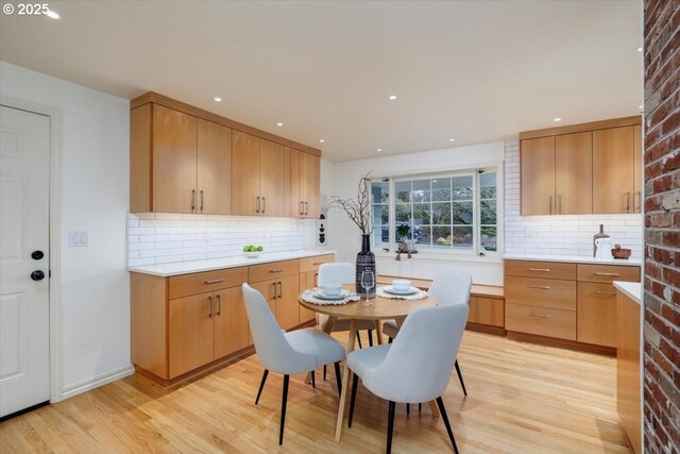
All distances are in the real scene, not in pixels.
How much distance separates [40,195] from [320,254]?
108 inches

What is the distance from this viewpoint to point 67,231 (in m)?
2.43

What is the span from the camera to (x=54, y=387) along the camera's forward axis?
7.70ft

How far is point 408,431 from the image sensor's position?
202cm

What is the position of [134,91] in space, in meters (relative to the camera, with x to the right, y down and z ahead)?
(-1.68, -1.10, 2.62)

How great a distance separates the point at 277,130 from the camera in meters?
3.70

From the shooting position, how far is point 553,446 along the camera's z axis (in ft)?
6.14

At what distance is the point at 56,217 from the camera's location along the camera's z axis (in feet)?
7.77

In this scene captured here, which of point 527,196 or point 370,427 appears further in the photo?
point 527,196

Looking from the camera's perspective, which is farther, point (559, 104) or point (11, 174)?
point (559, 104)

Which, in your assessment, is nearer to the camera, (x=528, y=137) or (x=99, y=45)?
(x=99, y=45)

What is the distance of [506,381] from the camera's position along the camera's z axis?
2.65 metres

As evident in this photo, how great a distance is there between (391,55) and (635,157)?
294 cm

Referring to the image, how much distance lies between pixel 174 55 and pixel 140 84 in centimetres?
62

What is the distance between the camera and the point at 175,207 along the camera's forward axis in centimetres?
284

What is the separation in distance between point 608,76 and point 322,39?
6.95ft

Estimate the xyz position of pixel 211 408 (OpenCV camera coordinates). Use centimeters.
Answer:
(-90, 128, 226)

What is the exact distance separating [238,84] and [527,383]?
332 centimetres

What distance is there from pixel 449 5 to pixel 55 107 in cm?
277

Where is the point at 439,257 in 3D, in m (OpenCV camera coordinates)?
(1.40, 0.43, 4.53)

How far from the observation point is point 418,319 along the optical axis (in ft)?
5.10

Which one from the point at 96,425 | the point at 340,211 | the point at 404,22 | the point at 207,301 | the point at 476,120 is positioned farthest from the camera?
the point at 340,211

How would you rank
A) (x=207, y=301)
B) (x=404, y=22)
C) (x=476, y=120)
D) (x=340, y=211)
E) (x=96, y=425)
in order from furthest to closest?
1. (x=340, y=211)
2. (x=476, y=120)
3. (x=207, y=301)
4. (x=96, y=425)
5. (x=404, y=22)
